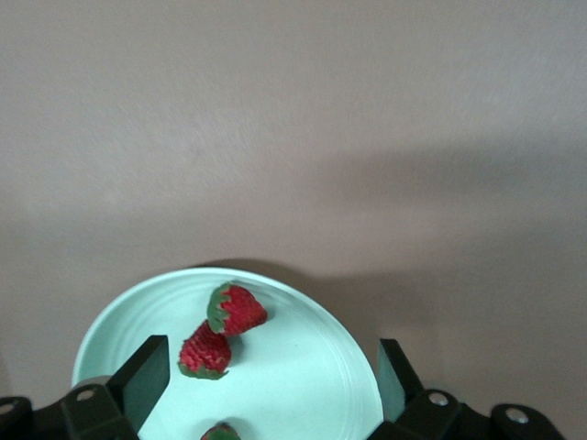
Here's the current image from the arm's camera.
Compared with the jaws, the strawberry at pixel x=235, y=312 is off to the left.
Relative to the gripper, the mint-green plate at pixel x=298, y=382 is on the right.
The camera is separated from the strawberry at pixel x=235, y=312 by 20.6 cm.
Judging by the wrist camera, the tool tip reaches alignment with the mint-green plate at pixel x=298, y=382 by moving down.
